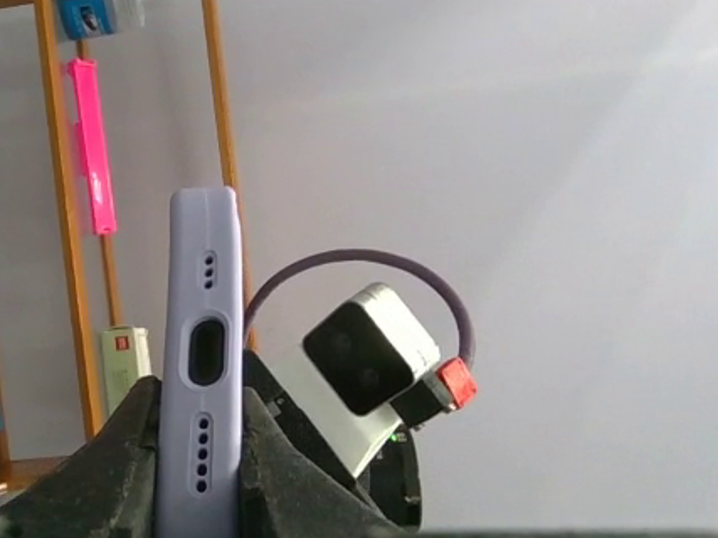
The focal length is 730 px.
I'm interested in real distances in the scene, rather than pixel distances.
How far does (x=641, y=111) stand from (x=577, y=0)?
0.13 meters

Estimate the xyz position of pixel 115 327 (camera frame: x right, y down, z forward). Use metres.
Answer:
(-0.223, 0.053, 0.638)

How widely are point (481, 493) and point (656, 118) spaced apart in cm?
42.5

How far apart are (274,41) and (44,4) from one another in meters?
0.28

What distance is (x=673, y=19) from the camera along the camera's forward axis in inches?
32.63

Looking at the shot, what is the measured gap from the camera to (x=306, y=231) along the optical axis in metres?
0.79

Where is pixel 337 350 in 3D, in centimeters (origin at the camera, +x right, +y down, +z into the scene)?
(-1.0, 3.3, 29.9)

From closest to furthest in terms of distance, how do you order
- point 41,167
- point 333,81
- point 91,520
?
point 91,520 < point 41,167 < point 333,81

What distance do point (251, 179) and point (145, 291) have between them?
166 millimetres

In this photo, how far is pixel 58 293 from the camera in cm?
72.8

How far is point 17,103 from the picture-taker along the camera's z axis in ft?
2.40

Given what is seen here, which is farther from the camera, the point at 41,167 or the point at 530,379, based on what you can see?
the point at 530,379

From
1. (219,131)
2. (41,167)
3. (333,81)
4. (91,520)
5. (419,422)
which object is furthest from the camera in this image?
(333,81)

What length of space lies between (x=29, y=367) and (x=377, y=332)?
0.56 metres

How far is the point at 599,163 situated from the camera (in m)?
0.82

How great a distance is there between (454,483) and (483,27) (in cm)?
47.9

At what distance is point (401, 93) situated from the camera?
80.0cm

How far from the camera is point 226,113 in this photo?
25.10 inches

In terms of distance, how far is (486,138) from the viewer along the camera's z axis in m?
0.81

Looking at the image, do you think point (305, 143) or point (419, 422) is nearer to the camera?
point (419, 422)

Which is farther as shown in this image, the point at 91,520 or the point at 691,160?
the point at 691,160

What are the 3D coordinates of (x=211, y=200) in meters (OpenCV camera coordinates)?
(-0.025, -0.011, 0.121)

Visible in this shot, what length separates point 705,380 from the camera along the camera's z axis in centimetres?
81.9
